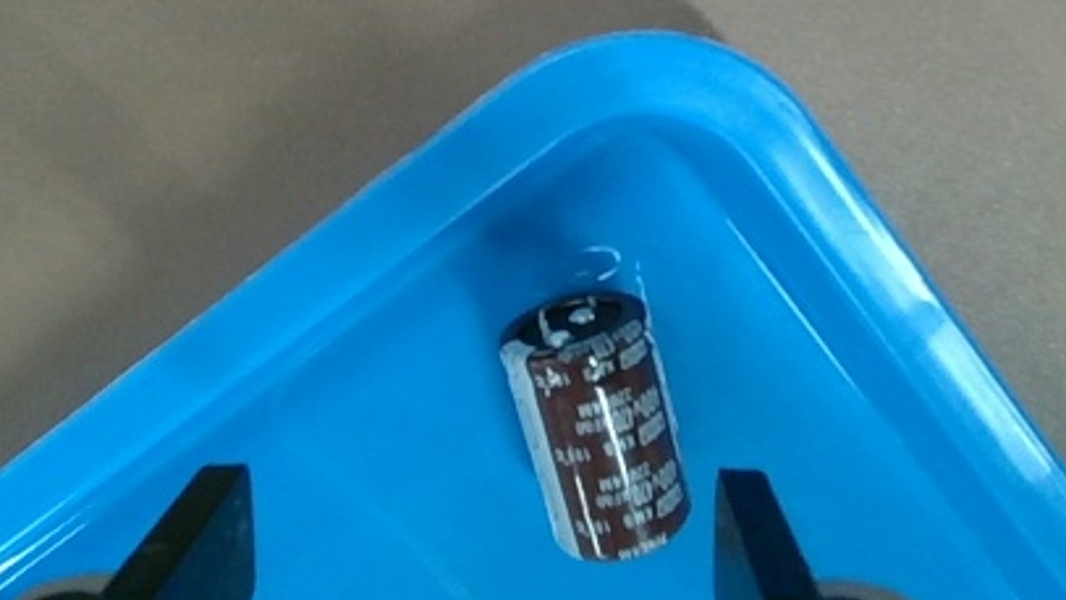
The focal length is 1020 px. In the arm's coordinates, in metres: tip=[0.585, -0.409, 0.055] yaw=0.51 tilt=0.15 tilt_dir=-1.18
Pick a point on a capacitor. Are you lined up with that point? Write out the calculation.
Capacitor: at (580, 357)
Where the gripper would land: (502, 378)
Offset right in the picture ~ 0.016 m
Offset up in the picture ~ 0.019 m
Picture right, in the arm's axes = (cos(yaw), sin(yaw)) = (cos(0.51), sin(0.51)) = (0.873, 0.488)
Picture up, in the arm's axes = (-sin(yaw), cos(yaw)) = (-0.488, 0.873)
Move = offset right * picture right + offset up * picture up = 0.016 * (0.873, 0.488) + 0.019 * (-0.488, 0.873) = (0.005, 0.024) m
Target = tip + move = (0.585, -0.409) + (0.005, 0.024) = (0.590, -0.385) m
Length of the move = sqrt(0.005**2 + 0.024**2) = 0.025 m
Lined up (within 0.02 m)? 0.025 >= 0.02, so no
